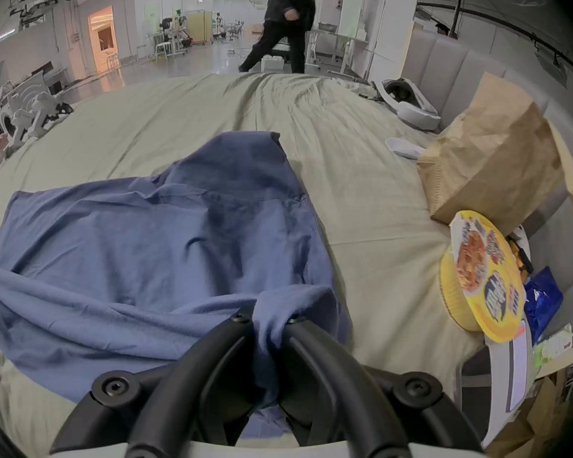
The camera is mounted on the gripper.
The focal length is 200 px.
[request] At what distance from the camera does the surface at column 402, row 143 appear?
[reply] 0.383m
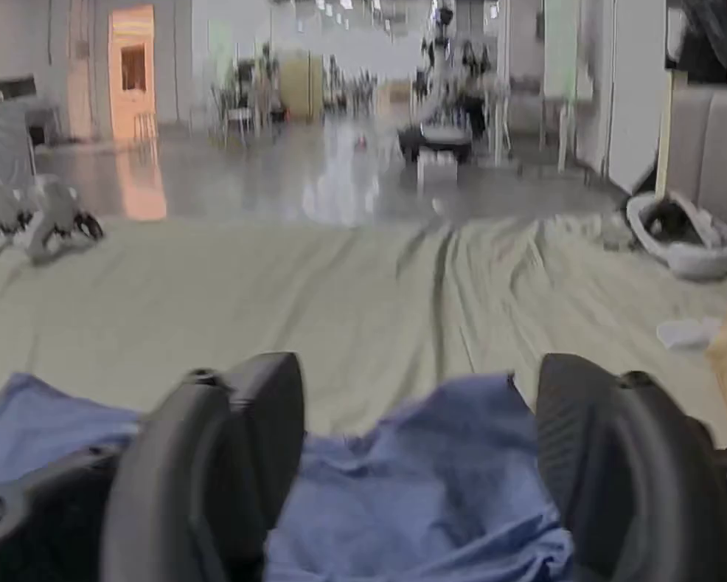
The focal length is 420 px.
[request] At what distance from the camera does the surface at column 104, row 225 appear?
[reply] 0.998m
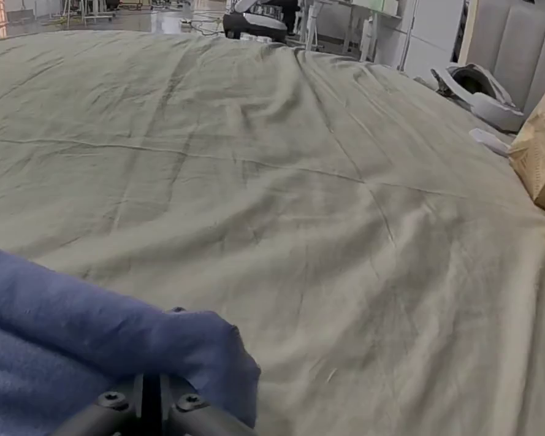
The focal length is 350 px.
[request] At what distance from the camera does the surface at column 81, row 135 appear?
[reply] 0.276m
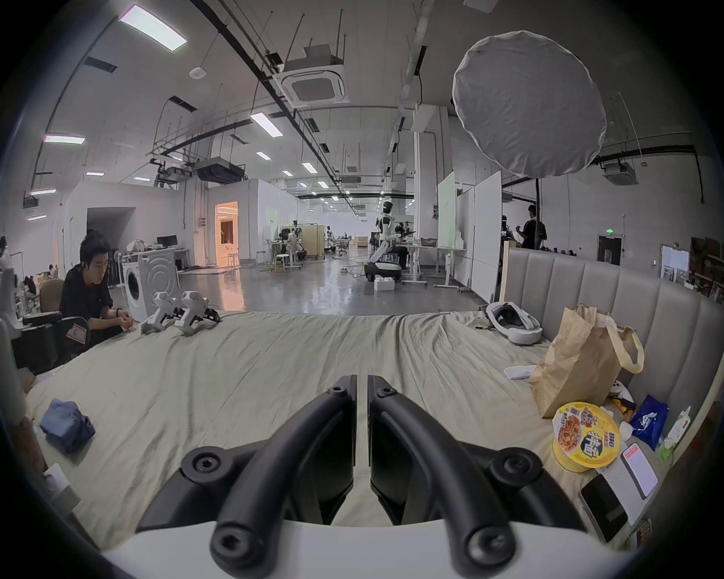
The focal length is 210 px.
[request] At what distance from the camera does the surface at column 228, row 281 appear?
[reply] 4.345m
